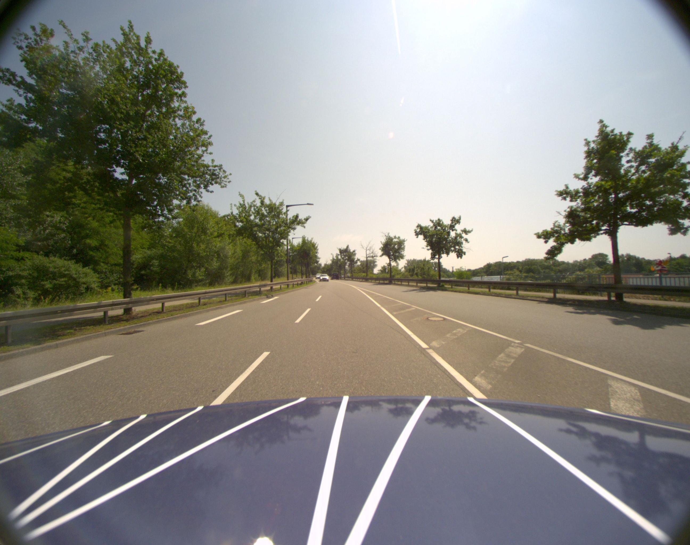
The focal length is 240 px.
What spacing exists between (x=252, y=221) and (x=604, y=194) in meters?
18.1

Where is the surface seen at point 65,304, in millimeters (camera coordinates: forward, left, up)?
(10839, 12574, -1316)

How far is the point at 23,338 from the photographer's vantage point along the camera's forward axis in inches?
256

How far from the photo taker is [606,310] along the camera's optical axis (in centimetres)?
837

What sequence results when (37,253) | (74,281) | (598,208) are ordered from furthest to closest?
(37,253) > (74,281) > (598,208)

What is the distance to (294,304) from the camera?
44.0 ft

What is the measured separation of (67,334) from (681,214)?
1924 centimetres

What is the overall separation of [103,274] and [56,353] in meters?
14.3

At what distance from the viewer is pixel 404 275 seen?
130ft

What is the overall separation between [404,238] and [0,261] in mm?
32646

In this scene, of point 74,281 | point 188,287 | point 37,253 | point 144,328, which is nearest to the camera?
point 144,328

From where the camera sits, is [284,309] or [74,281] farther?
[74,281]

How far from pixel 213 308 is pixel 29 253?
11.9m

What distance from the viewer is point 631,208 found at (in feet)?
31.3

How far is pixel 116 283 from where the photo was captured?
55.3ft

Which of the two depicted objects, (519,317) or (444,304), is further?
(444,304)

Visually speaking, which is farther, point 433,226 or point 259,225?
point 433,226

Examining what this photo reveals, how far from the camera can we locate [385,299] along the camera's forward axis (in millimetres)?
14670

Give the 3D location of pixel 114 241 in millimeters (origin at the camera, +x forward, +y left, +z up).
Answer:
(16517, 15809, 2318)

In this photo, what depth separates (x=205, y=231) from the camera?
2056 cm

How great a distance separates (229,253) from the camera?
22801mm

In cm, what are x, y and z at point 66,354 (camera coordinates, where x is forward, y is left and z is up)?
(571, 659, -186)

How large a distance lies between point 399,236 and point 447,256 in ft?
34.8
